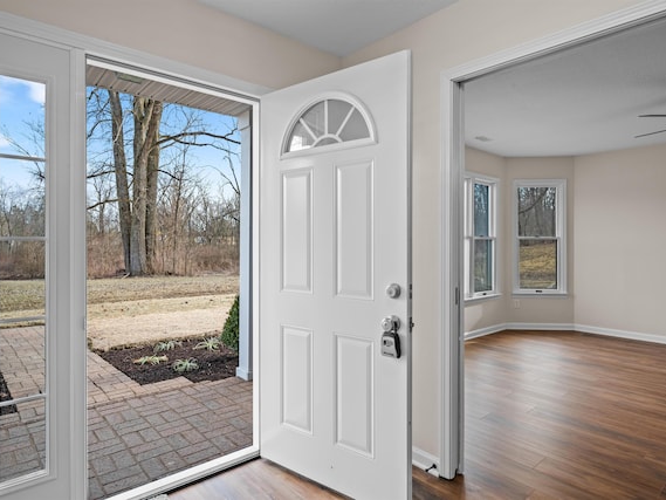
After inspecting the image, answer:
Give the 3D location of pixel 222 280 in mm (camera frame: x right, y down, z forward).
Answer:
(-1646, 455, 6282)

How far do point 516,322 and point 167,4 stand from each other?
677 centimetres

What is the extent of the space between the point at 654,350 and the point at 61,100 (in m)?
7.06

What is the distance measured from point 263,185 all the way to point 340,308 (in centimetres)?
91

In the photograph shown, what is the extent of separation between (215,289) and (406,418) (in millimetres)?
4779

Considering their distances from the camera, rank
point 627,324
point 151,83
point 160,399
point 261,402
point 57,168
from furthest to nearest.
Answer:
point 627,324 > point 160,399 > point 151,83 > point 261,402 > point 57,168

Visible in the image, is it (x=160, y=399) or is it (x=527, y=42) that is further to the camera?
(x=160, y=399)

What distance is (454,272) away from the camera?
2430 mm

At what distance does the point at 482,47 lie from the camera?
226 centimetres

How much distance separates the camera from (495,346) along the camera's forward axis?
19.4ft

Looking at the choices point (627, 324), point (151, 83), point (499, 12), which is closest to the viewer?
point (499, 12)

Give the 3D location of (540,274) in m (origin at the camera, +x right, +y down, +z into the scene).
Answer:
(3.44, 0.41, 7.18)

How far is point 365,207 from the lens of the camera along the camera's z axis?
211 cm

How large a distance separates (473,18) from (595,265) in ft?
19.4

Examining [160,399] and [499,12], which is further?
[160,399]

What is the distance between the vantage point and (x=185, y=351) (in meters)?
5.61

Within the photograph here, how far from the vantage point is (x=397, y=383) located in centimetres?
200

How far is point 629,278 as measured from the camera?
6535mm

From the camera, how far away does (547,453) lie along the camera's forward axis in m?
2.79

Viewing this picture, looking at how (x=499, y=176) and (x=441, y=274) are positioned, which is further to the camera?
(x=499, y=176)

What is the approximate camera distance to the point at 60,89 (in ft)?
6.09

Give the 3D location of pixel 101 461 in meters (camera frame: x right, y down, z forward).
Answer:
(-1.52, 1.39, 2.72)

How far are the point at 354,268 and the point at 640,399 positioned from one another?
11.1 feet
